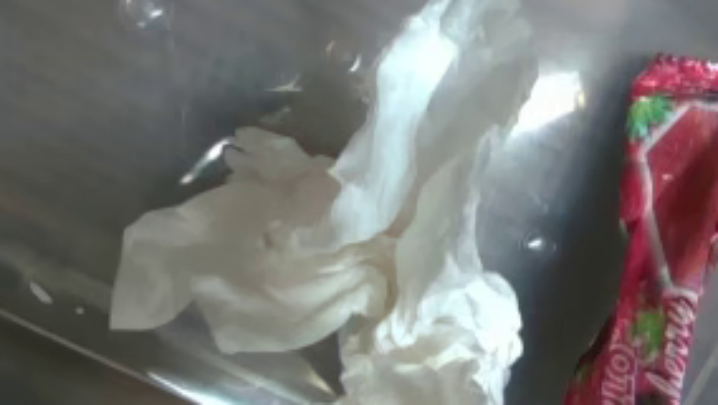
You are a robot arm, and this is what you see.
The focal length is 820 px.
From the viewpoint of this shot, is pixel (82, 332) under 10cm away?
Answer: no
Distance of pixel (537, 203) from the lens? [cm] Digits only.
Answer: 23.1
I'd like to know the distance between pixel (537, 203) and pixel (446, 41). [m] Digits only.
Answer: 0.100
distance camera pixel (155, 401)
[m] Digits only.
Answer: 0.218
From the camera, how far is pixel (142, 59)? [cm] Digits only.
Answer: 20.2
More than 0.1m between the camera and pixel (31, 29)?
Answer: yes
